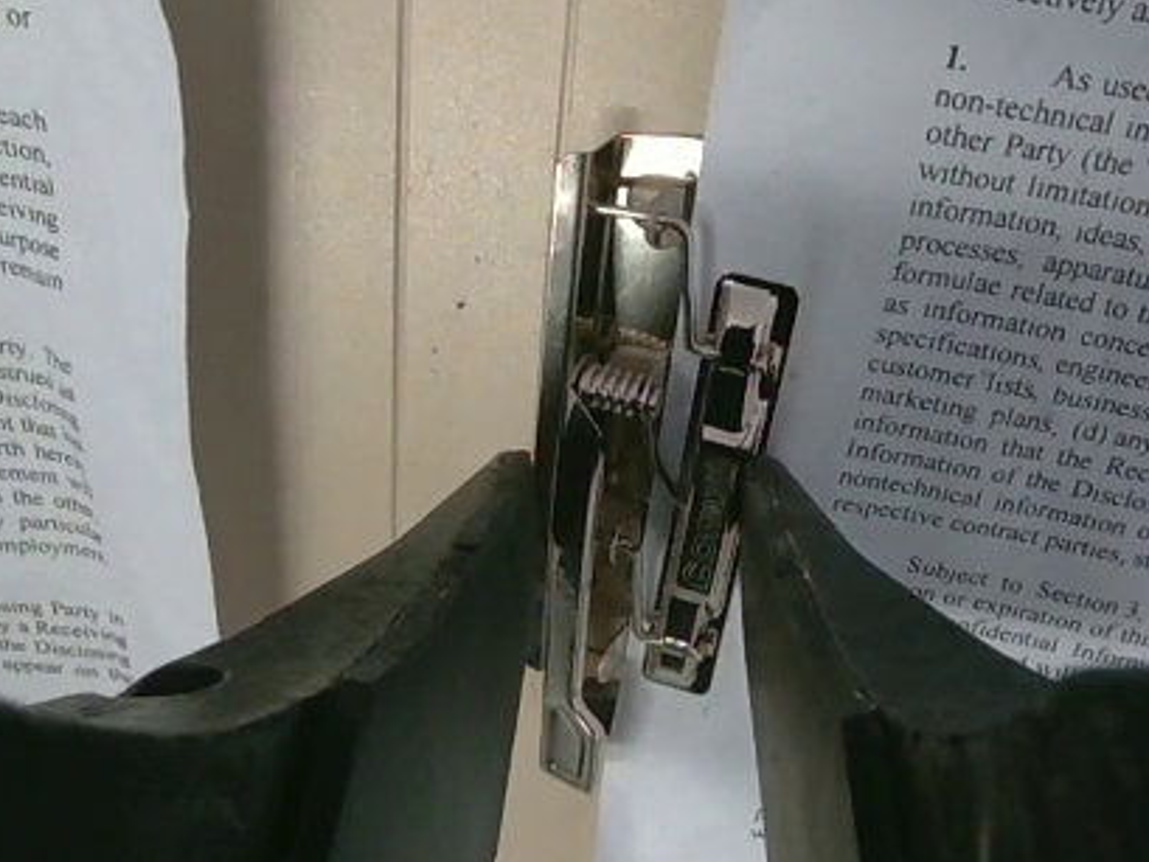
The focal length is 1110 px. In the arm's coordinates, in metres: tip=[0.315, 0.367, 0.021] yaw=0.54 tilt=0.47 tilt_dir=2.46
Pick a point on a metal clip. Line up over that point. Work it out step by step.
Metal clip: at (633, 386)
Going straight down, the gripper lands at: (637, 485)
Gap right in the picture ≈ 0.000 m
Gap up in the picture ≈ 0.016 m
Picture right, in the arm's axes = (cos(yaw), sin(yaw)) = (cos(0.54), sin(0.54)) = (0.858, 0.514)
Picture up, in the arm's axes = (-sin(yaw), cos(yaw)) = (-0.514, 0.858)
Move = gap right * picture right + gap up * picture up = 0.000 * (0.858, 0.514) + 0.016 * (-0.514, 0.858) = (-0.008, 0.014) m
New position = tip + move = (0.315, 0.367) + (-0.008, 0.014) = (0.307, 0.381) m
Length of the move = sqrt((-0.008)^2 + 0.014^2) = 0.016 m
Lined up already (within 0.02 m)? 0.016 < 0.02, so yes
